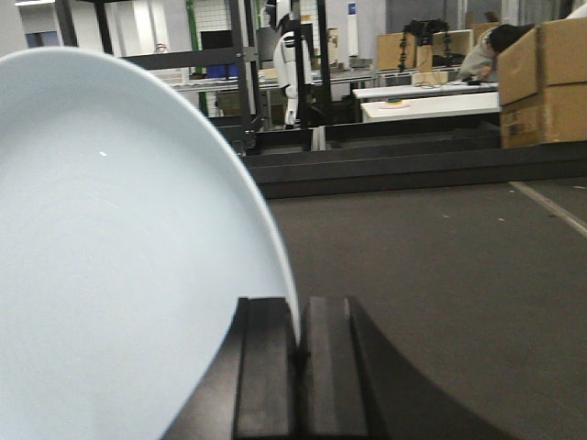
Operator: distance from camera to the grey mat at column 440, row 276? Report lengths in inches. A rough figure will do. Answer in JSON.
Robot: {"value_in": 27}
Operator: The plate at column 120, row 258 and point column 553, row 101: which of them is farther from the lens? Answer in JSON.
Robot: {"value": "point column 553, row 101"}
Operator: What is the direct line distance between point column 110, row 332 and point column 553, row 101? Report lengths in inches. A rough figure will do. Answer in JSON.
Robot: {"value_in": 42}
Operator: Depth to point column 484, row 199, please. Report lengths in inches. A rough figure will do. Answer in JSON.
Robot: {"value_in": 38}
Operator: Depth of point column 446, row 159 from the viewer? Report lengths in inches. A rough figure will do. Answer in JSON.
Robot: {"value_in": 41}
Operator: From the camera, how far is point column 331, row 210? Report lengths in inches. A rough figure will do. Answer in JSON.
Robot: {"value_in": 39}
